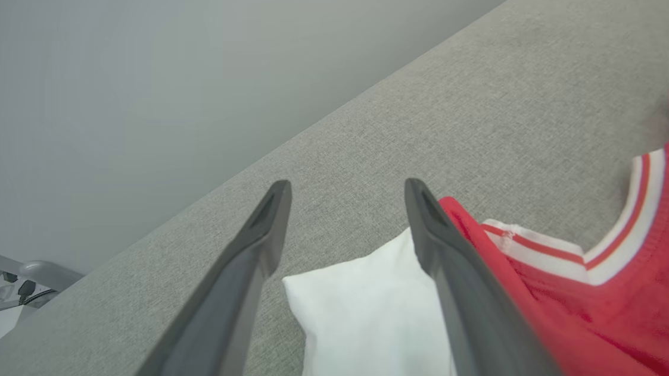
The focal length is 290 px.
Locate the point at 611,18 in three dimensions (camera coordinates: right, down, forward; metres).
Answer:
(0.264, -0.161, 0.251)

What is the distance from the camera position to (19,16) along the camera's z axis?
0.235m

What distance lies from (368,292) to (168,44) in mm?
332

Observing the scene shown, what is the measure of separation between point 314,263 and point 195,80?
0.296 metres

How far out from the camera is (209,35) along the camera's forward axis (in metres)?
0.323

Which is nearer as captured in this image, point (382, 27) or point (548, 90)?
point (548, 90)

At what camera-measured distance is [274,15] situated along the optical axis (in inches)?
13.40

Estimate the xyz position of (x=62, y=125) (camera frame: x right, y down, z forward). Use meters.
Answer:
(-0.306, -0.070, 0.314)

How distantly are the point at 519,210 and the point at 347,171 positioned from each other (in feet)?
0.364

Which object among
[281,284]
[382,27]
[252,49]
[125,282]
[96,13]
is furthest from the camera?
[382,27]

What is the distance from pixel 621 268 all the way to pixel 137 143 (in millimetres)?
464

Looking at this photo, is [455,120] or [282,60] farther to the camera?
[282,60]

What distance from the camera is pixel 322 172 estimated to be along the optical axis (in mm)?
219

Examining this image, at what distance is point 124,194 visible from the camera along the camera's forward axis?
1.353ft

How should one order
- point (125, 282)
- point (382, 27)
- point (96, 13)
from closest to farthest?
point (125, 282), point (96, 13), point (382, 27)

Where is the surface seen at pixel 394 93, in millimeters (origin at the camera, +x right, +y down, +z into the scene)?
(55, -86, 258)

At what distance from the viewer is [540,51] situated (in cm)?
24.3

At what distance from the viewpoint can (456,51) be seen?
27.3 centimetres

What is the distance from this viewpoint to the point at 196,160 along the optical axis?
0.430m

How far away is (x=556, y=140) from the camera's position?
184 mm

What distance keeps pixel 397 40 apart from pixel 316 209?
377mm

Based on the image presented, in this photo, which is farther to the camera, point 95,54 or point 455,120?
point 95,54

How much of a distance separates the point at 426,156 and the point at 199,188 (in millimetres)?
389
